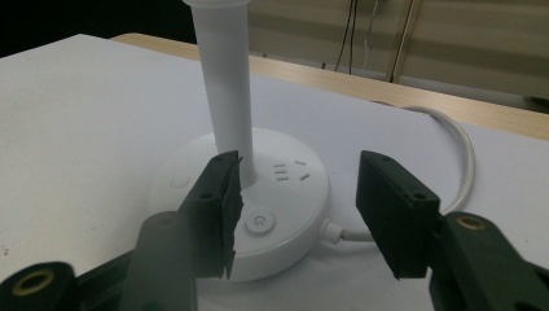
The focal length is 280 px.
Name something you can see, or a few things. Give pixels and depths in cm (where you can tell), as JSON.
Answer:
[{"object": "power symbol", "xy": [259, 220], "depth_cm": 15.1}, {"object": "cord", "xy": [468, 153]}]

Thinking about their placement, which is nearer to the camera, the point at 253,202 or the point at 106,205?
the point at 253,202

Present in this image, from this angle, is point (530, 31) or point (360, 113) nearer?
point (360, 113)

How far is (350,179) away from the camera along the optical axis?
220 mm

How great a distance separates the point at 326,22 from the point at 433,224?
4.660ft

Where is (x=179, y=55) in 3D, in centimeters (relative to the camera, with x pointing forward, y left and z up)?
(46.4, 15.7, 16.6)

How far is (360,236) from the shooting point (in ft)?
0.526

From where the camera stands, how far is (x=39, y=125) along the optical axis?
0.934 feet

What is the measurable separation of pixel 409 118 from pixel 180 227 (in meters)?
0.275

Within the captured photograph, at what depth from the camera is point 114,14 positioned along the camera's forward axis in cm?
93.9

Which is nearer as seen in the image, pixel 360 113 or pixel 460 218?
pixel 460 218

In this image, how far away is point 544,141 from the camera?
252mm

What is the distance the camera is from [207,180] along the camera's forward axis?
0.081 metres

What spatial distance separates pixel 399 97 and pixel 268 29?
1.266 m

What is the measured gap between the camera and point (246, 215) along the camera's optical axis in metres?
0.157

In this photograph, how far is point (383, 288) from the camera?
6.07 inches

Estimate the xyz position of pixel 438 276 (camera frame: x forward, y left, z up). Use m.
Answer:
(0.066, -0.039, -0.029)

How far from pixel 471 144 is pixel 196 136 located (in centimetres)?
25.0
